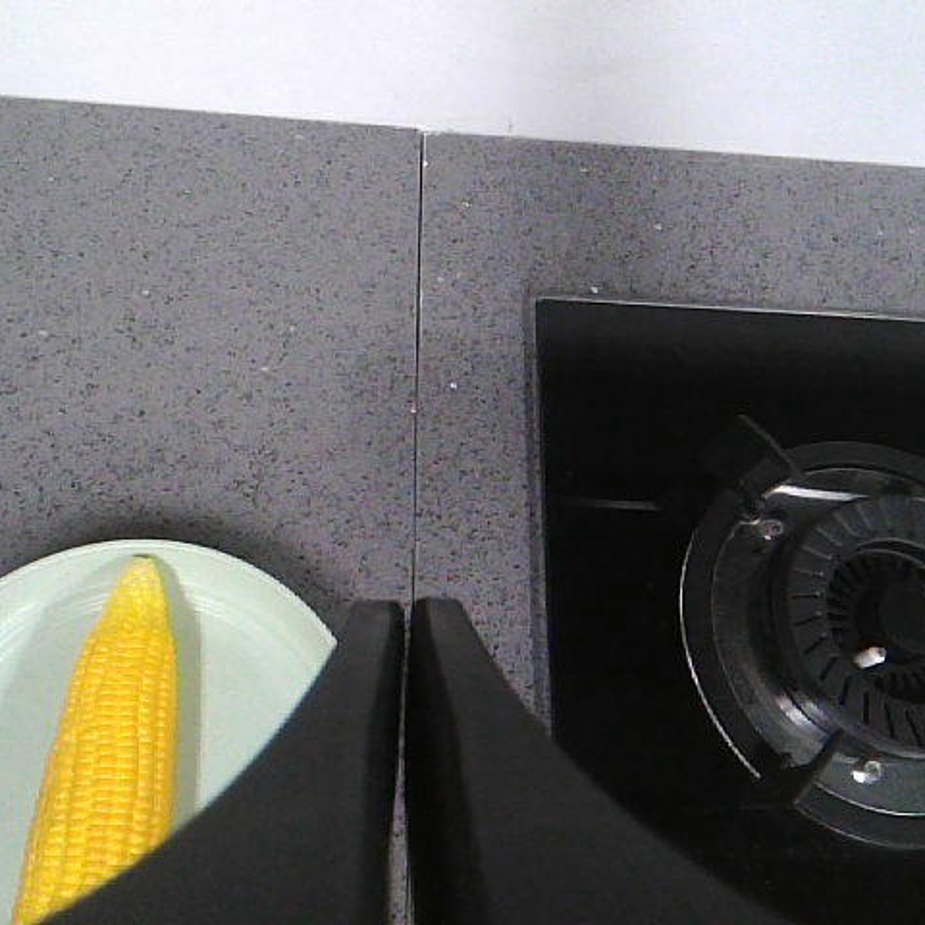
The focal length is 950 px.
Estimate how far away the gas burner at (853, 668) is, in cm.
41.8
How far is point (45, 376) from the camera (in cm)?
44.4
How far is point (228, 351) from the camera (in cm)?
45.7
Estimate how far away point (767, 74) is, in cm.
48.9
